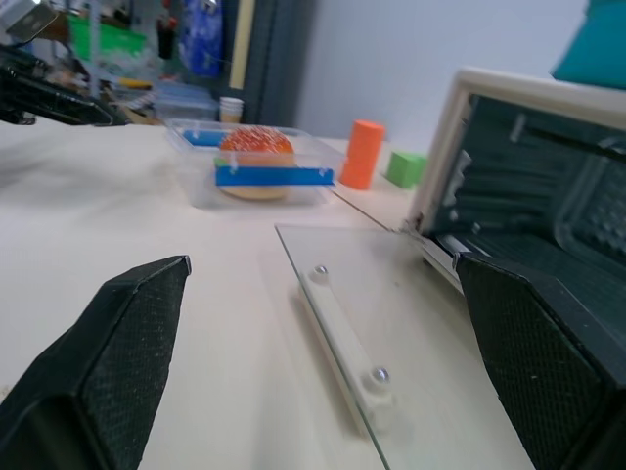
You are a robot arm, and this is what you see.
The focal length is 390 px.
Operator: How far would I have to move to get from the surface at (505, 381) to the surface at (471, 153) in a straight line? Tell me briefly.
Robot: Just about 0.315 m.
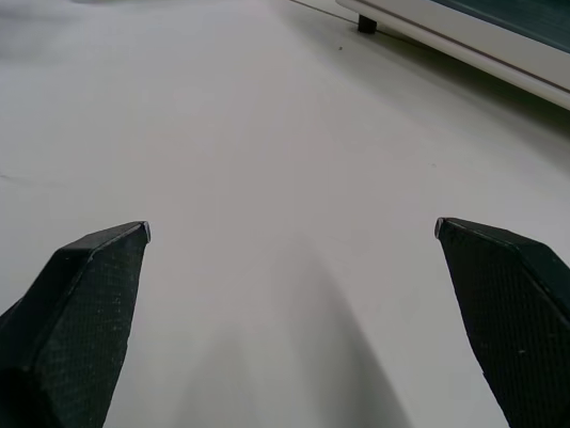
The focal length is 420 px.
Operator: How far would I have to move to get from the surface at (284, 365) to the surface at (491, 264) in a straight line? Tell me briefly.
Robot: Just about 0.066 m.
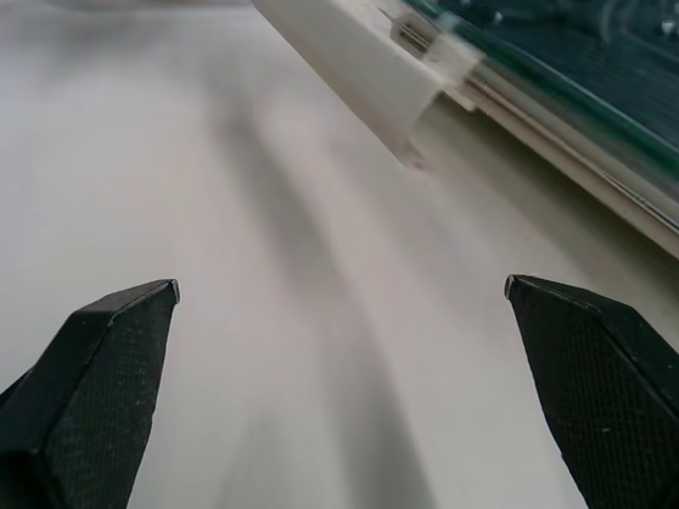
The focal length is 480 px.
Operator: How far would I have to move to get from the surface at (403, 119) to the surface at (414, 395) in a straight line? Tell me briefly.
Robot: Just about 0.090 m.
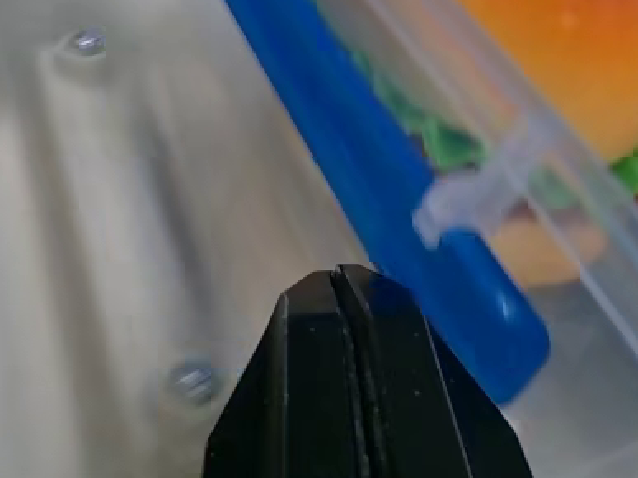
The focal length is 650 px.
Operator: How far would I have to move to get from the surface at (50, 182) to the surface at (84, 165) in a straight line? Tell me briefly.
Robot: Just about 0.011 m.
